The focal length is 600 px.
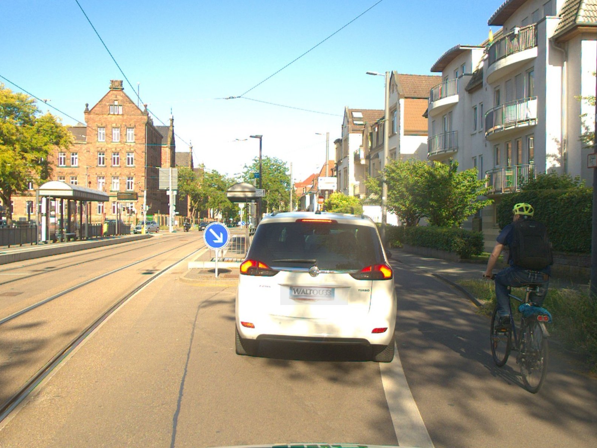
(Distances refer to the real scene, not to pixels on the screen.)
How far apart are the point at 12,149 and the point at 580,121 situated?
48231 millimetres

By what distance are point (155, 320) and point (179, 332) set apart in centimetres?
110

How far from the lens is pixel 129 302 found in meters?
11.3

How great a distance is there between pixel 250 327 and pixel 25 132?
56215 mm

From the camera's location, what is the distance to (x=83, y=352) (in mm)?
6969

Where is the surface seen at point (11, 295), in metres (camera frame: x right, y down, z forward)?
(-5.94, 1.40, 12.36)

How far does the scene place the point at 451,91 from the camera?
38993mm

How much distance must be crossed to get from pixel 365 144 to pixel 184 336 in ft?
197

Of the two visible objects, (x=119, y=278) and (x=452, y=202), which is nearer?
(x=119, y=278)

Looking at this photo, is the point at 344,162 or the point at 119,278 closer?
the point at 119,278

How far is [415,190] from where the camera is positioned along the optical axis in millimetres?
30333

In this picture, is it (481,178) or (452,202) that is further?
(481,178)

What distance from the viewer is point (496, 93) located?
100 feet

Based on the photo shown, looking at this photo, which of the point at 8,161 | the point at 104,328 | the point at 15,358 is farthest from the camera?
the point at 8,161

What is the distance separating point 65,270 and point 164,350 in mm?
12875

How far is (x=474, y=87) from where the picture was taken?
33864mm

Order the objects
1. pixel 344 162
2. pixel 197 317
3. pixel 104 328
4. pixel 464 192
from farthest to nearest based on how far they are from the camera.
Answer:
pixel 344 162
pixel 464 192
pixel 197 317
pixel 104 328

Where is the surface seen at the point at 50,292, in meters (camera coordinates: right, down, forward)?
(-5.27, 1.39, 12.72)

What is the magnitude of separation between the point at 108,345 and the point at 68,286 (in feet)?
23.9

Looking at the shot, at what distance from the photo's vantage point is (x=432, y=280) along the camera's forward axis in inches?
671

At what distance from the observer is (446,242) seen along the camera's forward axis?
24782 millimetres

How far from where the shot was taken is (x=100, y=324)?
905 centimetres

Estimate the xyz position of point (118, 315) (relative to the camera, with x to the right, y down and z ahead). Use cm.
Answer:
(-294, 142, 976)
